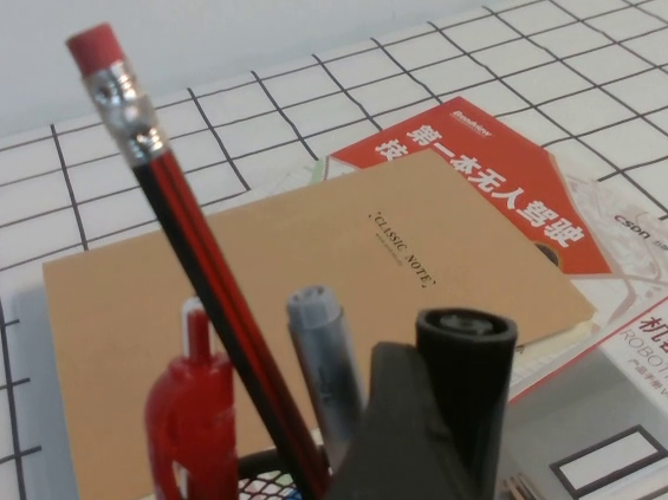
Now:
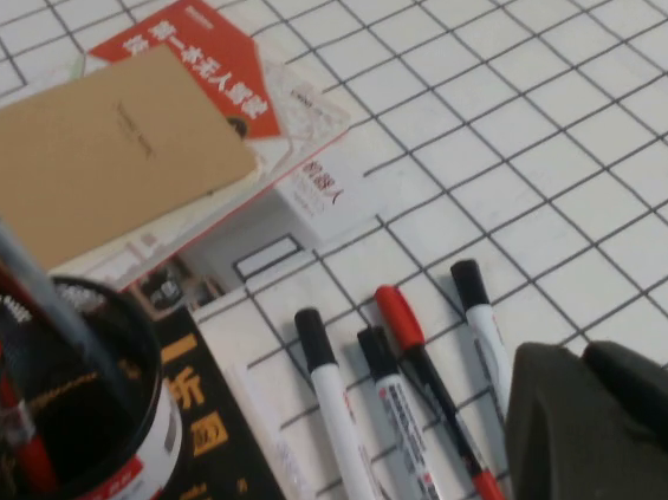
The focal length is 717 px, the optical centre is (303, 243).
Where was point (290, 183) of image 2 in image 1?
[624, 346]
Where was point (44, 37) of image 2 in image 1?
[270, 141]
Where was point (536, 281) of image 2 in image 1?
out of view
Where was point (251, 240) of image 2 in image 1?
[575, 424]
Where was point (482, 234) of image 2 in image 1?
out of view
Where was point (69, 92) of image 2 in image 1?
[312, 198]
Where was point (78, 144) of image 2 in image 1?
[326, 261]
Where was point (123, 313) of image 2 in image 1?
out of view
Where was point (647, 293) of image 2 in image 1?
out of view
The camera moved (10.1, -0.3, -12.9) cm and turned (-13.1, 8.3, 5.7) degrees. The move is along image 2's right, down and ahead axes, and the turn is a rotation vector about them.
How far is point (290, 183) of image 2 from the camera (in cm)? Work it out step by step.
In image 1: (624, 346)
Lens distortion: small
With the camera's turn undone = (624, 346) rotated by (13.1, -8.3, -5.7) degrees = (506, 154)
Shift in x = 506 − 290 = 216 px
Pixels from centre = 506 − 303 = 203 px
Depth = (focal length × move right − pixels from centre × move ahead) / shift = (717 × 10.1 − 203 × (-12.9)) / 216 = (7241.7 − (-2618.7)) / 216 = 9860.4 / 216 = 45.6 cm
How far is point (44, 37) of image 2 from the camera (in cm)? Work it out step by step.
In image 1: (270, 141)
Lens distortion: small
With the camera's turn undone = (270, 141) rotated by (13.1, -8.3, -5.7) degrees = (139, -29)
Shift in x = 139 − 44 = 95 px
Pixels from centre = 139 − 303 = -164 px
Depth = (focal length × move right − pixels from centre × move ahead) / shift = (717 × 10.1 − (-164) × (-12.9)) / 95 = (7241.7 − 2115.6) / 95 = 5126.1 / 95 = 54.0 cm
